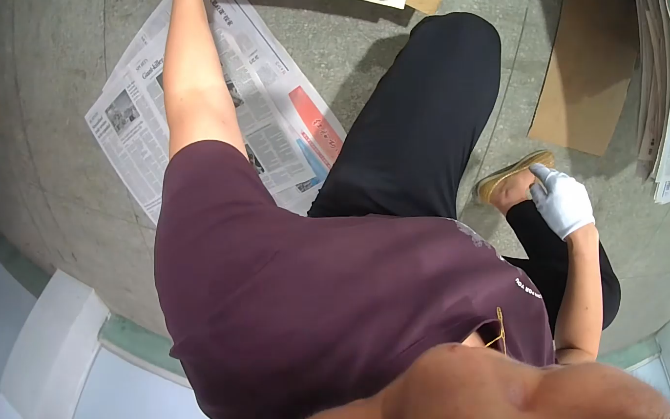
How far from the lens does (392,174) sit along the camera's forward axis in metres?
0.387

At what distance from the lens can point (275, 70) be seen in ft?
2.039

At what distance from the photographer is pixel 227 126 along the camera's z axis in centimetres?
26.9

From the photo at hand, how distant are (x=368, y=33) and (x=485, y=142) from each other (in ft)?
1.287

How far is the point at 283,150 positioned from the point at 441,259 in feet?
1.943

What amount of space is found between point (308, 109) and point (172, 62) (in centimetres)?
41.7

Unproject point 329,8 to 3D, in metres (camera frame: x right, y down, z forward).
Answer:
(-0.019, -0.417, 0.528)

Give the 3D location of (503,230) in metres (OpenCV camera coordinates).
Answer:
(0.527, 0.078, 0.840)

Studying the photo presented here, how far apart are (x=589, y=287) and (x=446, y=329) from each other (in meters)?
0.308

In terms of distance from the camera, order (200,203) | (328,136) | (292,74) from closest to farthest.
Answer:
(200,203), (292,74), (328,136)

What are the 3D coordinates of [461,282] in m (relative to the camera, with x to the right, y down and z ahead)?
(0.100, 0.061, 0.222)

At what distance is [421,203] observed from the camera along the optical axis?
0.405 m

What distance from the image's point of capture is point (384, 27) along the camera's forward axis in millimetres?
539

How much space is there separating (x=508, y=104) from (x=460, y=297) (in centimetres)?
59.9

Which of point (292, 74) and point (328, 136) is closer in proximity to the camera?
point (292, 74)

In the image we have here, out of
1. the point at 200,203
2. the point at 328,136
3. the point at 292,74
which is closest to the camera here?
the point at 200,203

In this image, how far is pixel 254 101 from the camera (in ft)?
2.206

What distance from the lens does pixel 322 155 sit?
2.435 ft

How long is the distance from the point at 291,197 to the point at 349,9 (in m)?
0.513

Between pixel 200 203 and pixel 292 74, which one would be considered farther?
pixel 292 74

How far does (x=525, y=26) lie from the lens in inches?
19.01

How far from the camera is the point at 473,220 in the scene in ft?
2.689
